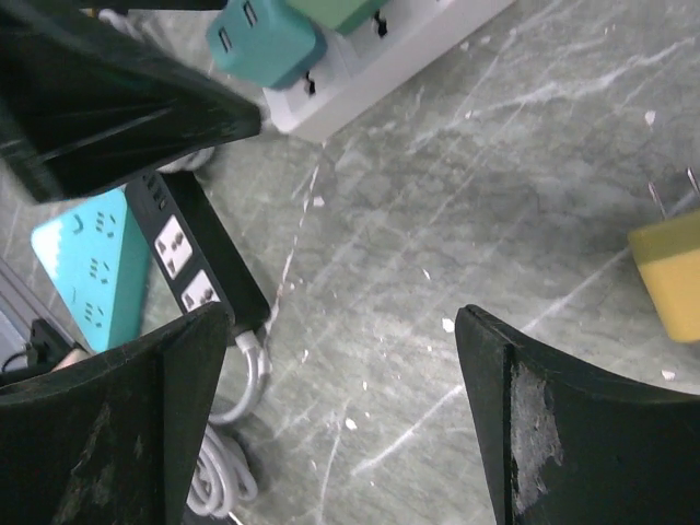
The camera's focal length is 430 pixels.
If a push sent the teal plug at x=264, y=37 sliding toward the strip at x=383, y=60, which direction would it head from the camera's viewpoint, right or left? -> right
To line the strip at x=383, y=60 up horizontally with the teal plug at x=264, y=37 in the image, which way should it slide, right or left? -> left
